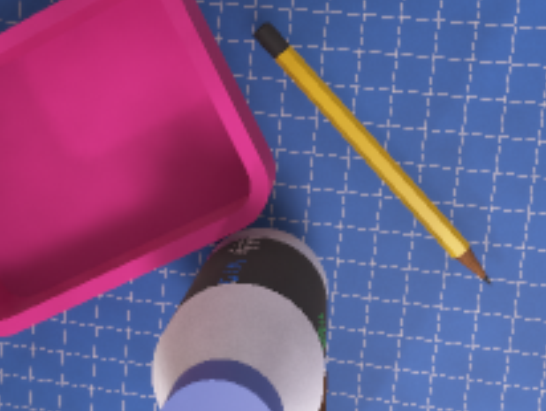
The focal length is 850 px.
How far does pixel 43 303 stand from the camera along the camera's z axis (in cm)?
29.5

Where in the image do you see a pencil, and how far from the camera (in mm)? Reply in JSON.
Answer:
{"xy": [369, 147], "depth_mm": 299}

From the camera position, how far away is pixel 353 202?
0.311 metres

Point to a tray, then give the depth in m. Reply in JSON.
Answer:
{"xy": [75, 152], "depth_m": 0.312}

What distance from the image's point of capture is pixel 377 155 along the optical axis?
30.0cm

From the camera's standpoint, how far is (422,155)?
30.6cm

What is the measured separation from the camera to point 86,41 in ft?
0.996

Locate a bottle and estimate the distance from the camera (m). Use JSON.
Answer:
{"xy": [242, 364], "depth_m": 0.212}
